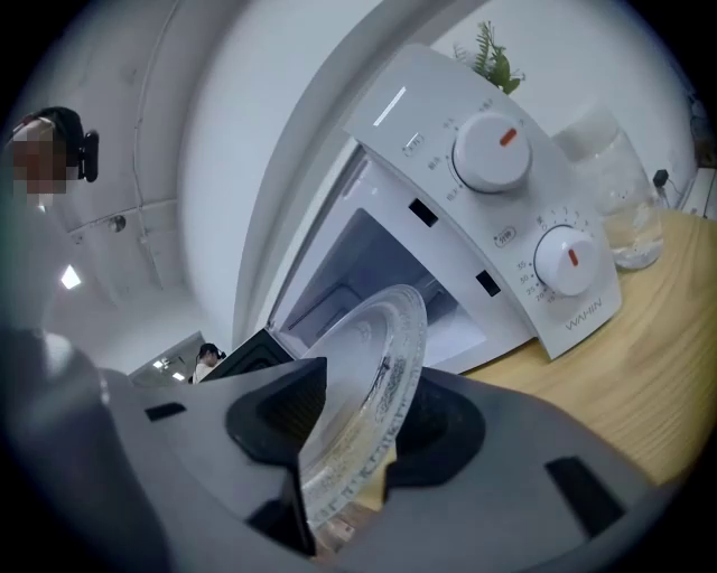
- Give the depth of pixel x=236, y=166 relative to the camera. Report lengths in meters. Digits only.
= 0.614
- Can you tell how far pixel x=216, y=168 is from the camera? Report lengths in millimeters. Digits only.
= 697
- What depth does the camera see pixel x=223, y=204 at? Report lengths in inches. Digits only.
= 30.2
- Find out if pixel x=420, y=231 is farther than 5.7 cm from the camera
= Yes
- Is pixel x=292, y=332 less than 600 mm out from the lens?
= Yes
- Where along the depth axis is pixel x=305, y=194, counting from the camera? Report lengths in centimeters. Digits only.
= 69.4
